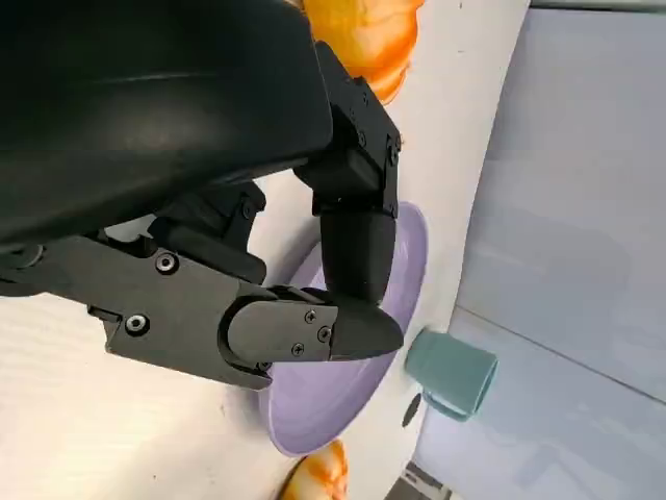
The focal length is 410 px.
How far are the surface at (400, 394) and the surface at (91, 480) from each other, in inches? 16.8
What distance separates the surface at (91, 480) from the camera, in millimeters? 185
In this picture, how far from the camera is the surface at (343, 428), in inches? 13.5
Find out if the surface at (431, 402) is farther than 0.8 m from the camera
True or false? False
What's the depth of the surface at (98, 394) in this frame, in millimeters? 173
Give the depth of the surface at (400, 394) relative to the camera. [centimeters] 55.4
